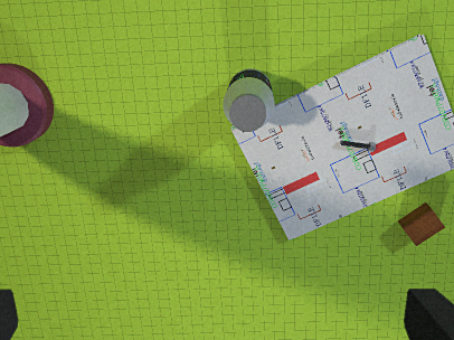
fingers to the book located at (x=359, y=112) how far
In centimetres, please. roughly 40.9 cm
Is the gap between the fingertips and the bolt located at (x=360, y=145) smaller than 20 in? Yes.
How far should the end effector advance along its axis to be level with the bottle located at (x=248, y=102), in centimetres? Roughly 26.5 cm ahead of the tips.
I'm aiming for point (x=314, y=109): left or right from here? Easy: right.
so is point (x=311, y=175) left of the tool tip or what No.
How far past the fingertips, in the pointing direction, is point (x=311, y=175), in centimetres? 38.6 cm from the fingertips.
